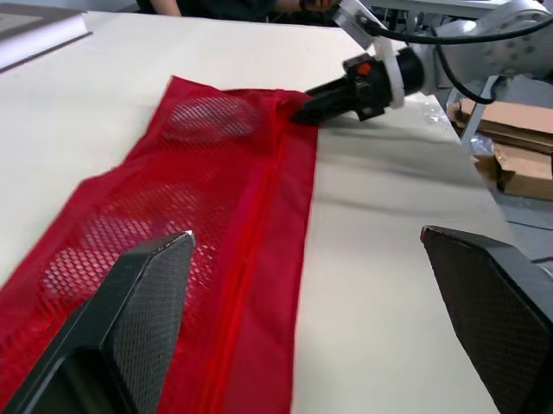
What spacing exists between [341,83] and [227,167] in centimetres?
15.6

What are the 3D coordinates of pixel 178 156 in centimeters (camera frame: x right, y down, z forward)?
(-8.4, -4.6, 28.8)

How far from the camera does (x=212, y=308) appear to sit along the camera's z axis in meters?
0.19

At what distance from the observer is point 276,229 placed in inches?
9.42

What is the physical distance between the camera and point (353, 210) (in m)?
0.26

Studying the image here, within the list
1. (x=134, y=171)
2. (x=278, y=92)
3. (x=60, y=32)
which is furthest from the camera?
(x=60, y=32)

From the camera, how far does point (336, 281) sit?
0.21 meters

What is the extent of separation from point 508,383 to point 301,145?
0.28 meters

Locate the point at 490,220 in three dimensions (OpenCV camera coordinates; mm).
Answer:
(166, 8, 262)

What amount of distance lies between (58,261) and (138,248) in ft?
0.49

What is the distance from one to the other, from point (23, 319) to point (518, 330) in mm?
213

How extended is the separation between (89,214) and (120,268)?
0.18 metres

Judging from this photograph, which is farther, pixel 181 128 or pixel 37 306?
pixel 181 128

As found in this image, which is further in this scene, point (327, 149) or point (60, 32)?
point (60, 32)

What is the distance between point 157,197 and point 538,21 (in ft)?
1.10

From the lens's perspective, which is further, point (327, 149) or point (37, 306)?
point (327, 149)

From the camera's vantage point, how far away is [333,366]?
0.571 ft

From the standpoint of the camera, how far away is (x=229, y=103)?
0.33 meters

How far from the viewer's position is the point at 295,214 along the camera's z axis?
253 millimetres

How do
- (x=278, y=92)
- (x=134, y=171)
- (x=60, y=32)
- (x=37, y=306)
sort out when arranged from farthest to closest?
(x=60, y=32) → (x=278, y=92) → (x=134, y=171) → (x=37, y=306)

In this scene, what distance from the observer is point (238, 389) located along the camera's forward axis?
0.16 metres

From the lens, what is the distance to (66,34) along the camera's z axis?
1.809 feet

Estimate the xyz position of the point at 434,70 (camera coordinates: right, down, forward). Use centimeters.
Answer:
(14.9, -13.3, 31.8)
